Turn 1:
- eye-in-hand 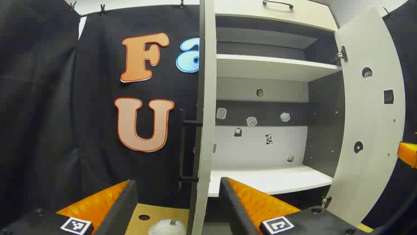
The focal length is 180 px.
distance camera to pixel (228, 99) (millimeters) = 737
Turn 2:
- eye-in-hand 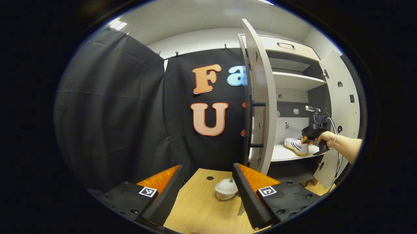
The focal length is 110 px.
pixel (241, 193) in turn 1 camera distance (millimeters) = 123
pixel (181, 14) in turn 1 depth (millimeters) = 1014
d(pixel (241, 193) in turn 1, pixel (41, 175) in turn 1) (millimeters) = 913
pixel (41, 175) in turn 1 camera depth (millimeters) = 507
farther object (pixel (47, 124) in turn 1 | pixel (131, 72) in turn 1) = pixel (131, 72) in turn 1
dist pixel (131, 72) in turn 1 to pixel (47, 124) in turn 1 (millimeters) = 617
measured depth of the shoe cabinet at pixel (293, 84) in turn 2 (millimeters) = 456
